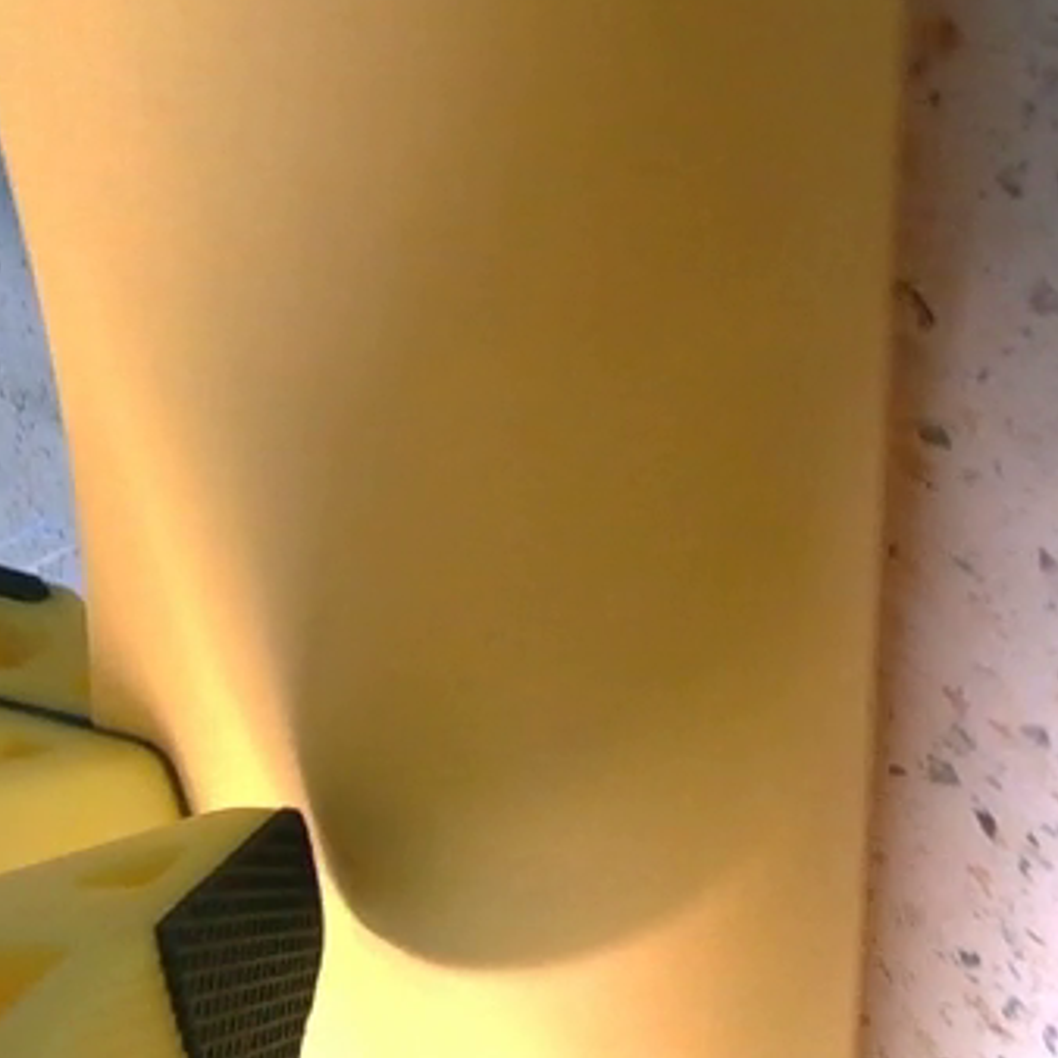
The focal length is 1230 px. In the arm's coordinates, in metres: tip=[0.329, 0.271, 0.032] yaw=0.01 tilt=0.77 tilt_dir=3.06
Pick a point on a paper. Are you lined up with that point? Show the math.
Paper: pixel (452, 245)
Going straight down, the gripper lands at: (763, 838)
Gap right in the image: about -0.013 m
Gap up in the image: about 0.049 m
Image right, in the arm's axes = (cos(yaw), sin(yaw)) = (cos(0.01), sin(0.01)) = (1.000, 0.010)
Image up, in the arm's axes = (-sin(yaw), cos(yaw)) = (-0.010, 1.000)
Move = gap right * image right + gap up * image up = -0.013 * (1.000, 0.010) + 0.049 * (-0.010, 1.000) = (-0.013, 0.049) m
New position = tip + move = (0.329, 0.271) + (-0.013, 0.049) = (0.316, 0.320) m
Length of the move = sqrt((-0.013)^2 + 0.049^2) = 0.051 m
Lined up (within 0.02 m)? 0.051 >= 0.02, so no
